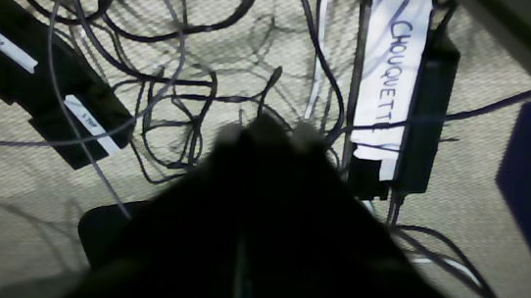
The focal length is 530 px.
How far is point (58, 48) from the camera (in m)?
0.605
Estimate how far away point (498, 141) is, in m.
0.736
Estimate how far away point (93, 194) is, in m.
0.791
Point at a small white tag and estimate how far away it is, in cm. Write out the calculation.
Pixel: (76, 107)
Endpoints: (67, 95), (116, 154)
Apparent span = √((116 − 67)² + (154 − 95)²) = 77 px
Physical span ≈ 9.4 cm
Depth = focal length × physical span / apparent span = 530 × 9.4 / 77 = 64.7 cm
